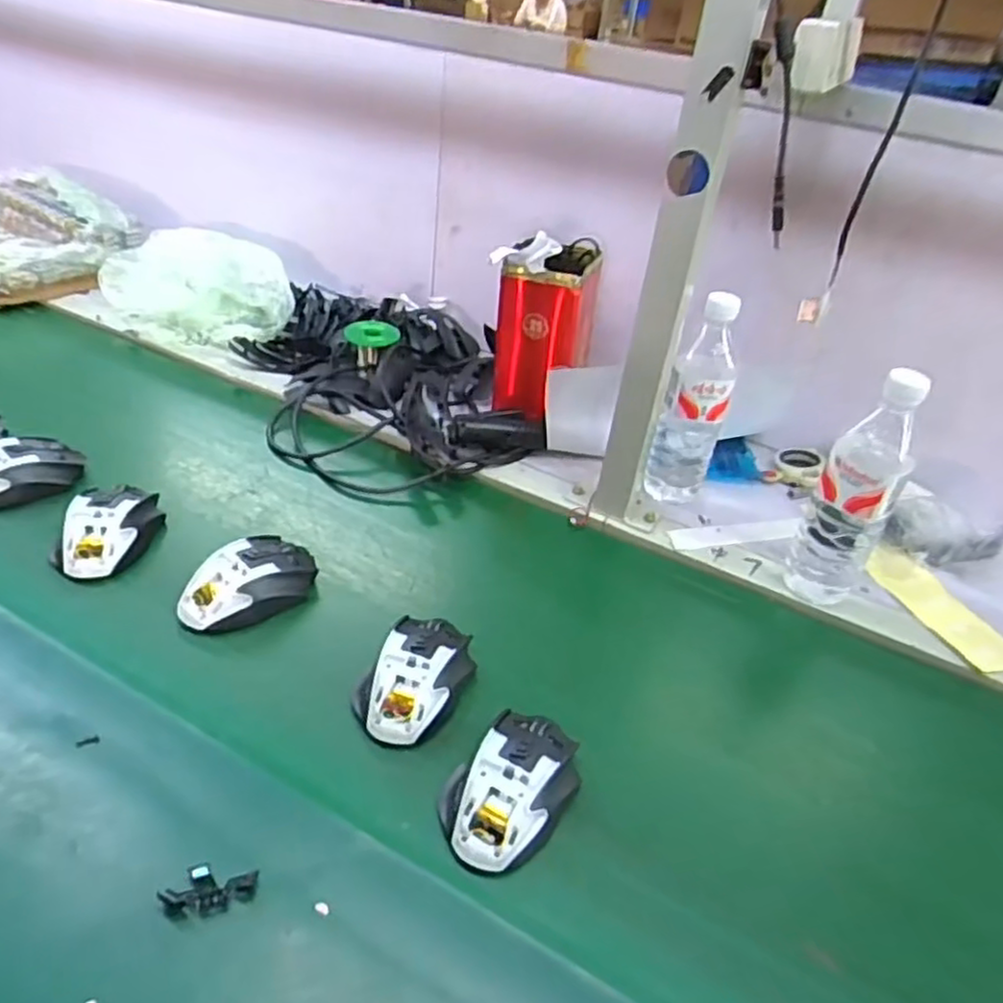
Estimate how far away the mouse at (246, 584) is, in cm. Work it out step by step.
Edges: (176, 617), (312, 554)
True span ≈ 12.8 cm
Span in the image = √((312 − 176)² + (617 − 554)²) = 150 px
Focal length ≈ 730 px
Depth = focal length × true span ÷ span in the image = 730 × 12.8 ÷ 150 = 62.3 cm
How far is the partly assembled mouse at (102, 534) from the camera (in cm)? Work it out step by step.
Edges: (61, 526), (164, 526)
True span ≈ 9.3 cm
Span in the image = 164 − 61 = 103 px
Depth = focal length × true span ÷ span in the image = 730 × 9.3 ÷ 103 = 65.9 cm
